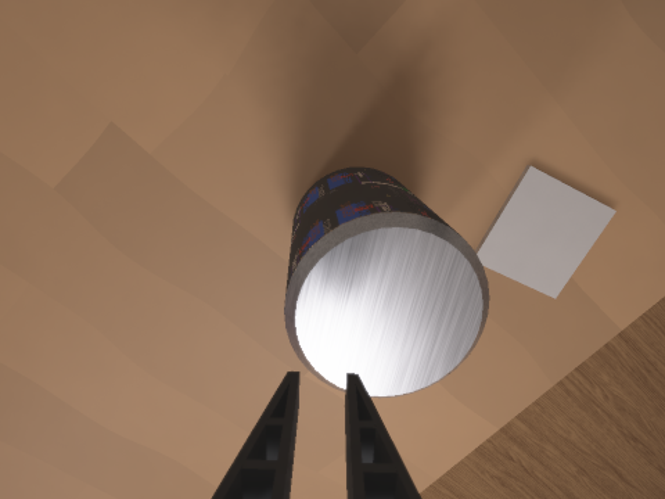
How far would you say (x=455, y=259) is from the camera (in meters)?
0.14

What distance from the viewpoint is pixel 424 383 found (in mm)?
160

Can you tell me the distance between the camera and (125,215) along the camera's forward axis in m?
0.24

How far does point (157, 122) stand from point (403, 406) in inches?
9.34

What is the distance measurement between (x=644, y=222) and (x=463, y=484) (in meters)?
1.16

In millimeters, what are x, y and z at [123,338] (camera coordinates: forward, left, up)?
(268, 130, -56)

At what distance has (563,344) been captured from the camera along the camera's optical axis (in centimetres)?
28.9

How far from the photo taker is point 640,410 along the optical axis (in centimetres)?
114.1

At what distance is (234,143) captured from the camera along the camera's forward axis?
23.4 cm

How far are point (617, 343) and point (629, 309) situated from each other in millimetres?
955

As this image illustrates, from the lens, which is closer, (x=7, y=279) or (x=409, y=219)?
(x=409, y=219)

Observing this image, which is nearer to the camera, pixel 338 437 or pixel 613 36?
pixel 613 36

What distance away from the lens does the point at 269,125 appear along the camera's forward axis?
0.23m

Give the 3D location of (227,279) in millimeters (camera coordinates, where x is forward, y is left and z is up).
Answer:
(259, 63, -18)

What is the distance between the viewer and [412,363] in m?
0.16

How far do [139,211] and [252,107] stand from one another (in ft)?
0.28

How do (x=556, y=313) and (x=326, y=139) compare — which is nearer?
(x=326, y=139)
